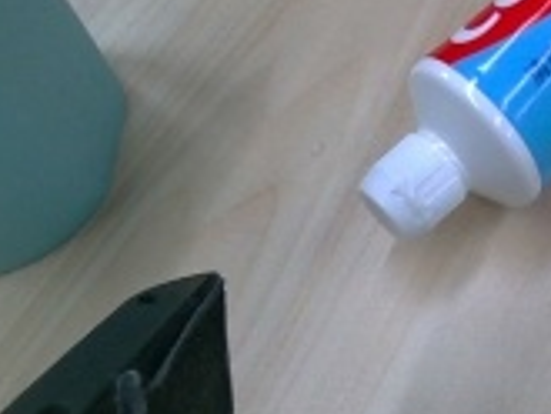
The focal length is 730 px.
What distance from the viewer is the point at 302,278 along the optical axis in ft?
0.56

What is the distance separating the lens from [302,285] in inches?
6.71

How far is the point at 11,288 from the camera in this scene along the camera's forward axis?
0.19 meters

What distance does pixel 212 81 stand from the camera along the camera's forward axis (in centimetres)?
20.4

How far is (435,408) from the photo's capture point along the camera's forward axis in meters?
0.15

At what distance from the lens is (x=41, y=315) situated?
0.19 meters

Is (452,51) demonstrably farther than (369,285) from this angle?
No

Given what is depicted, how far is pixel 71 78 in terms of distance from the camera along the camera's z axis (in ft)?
0.59

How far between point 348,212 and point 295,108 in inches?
1.33

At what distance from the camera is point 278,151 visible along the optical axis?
7.41 inches

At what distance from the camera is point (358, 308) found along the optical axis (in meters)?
0.16

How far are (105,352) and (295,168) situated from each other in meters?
0.11

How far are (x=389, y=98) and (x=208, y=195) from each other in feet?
0.17

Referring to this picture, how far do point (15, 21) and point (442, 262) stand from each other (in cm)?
10.0

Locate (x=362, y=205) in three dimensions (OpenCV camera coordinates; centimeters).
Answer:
(2.1, 0.0, 17.5)

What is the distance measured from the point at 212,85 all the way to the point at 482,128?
0.288ft

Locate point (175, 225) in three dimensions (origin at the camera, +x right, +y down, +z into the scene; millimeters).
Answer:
(-23, 5, 187)

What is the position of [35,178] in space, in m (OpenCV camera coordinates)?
(-0.051, -0.006, 0.174)

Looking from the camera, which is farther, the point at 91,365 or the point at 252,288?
the point at 252,288

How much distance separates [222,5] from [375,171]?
87mm

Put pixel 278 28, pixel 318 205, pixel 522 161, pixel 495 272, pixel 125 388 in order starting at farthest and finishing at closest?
pixel 278 28 → pixel 318 205 → pixel 495 272 → pixel 522 161 → pixel 125 388

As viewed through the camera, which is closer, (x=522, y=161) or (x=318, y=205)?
(x=522, y=161)

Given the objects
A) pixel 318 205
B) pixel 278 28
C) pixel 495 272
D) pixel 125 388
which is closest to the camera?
pixel 125 388
